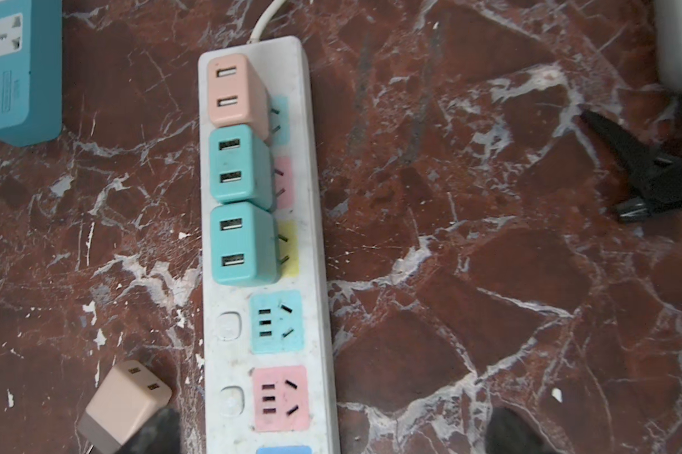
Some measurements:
the free teal socket located at 274,322 offset left or right (millimetres): left: 32
fingertip distance (the white strip located at 312,314) (millimetres): 139
fingertip plane to the free teal socket located at 274,322 (millimetres): 120
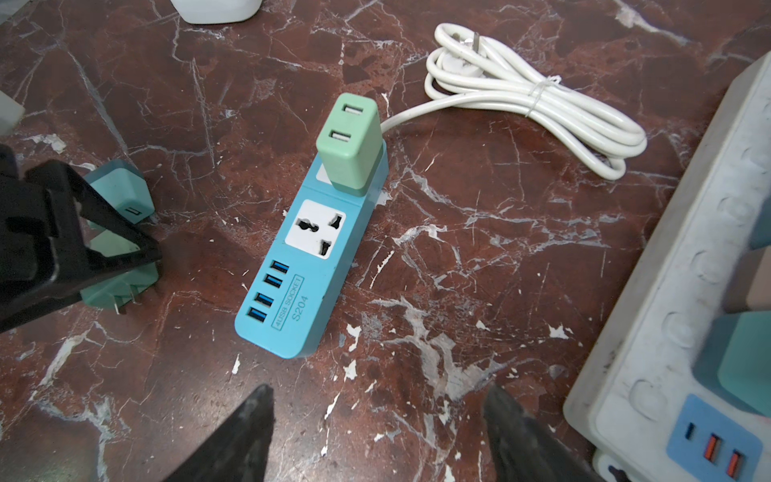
the blue power strip located at 300,283 offset left or right (millimetres): left: 47
fingertip distance (the seated green charger located at 350,146) (millimetres): 117
fingertip plane to the blue power strip located at 300,283 (millimetres): 87
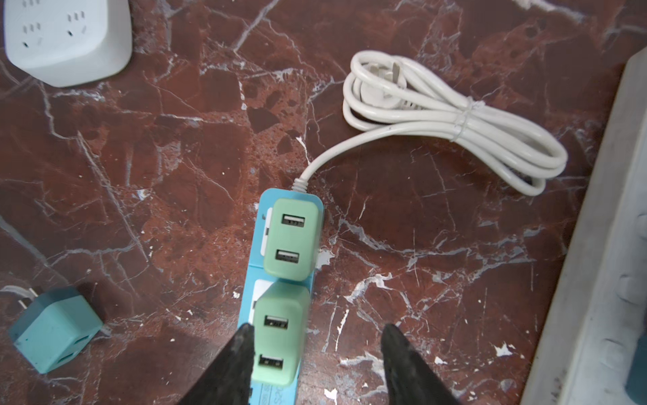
the teal plug located at 54,329 offset left or right (millimetres): left: 200
fingertip plane to the teal plug located at 54,329 (millimetres): 57
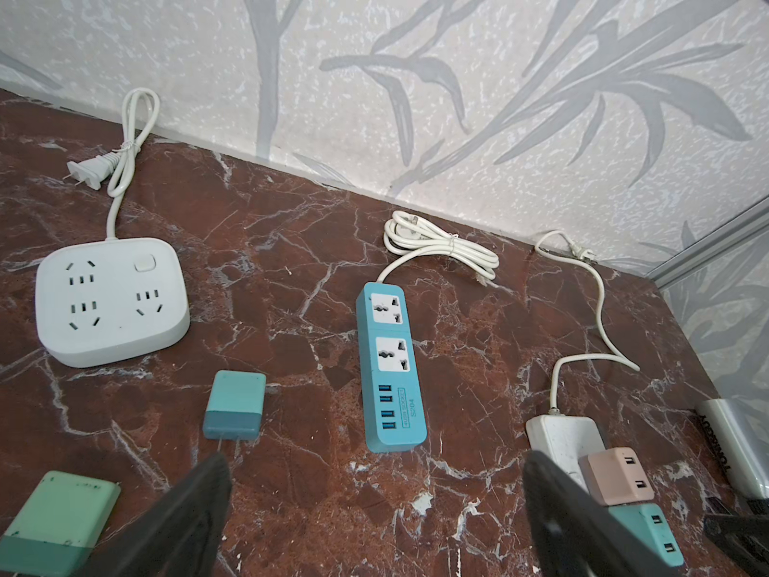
the blue power strip located at 391,364 offset left or right (millimetres): right: 18
fingertip plane to the blue power strip located at 391,364 (millimetres): 192
